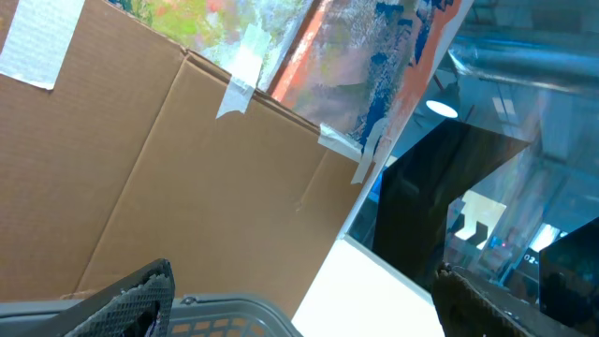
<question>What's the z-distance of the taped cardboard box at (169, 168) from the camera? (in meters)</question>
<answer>0.49m.</answer>
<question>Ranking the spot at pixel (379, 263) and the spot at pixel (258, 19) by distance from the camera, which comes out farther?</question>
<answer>The spot at pixel (379, 263).</answer>
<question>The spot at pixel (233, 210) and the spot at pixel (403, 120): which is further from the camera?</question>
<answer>The spot at pixel (403, 120).</answer>
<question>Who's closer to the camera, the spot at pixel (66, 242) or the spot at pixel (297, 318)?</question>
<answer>The spot at pixel (66, 242).</answer>
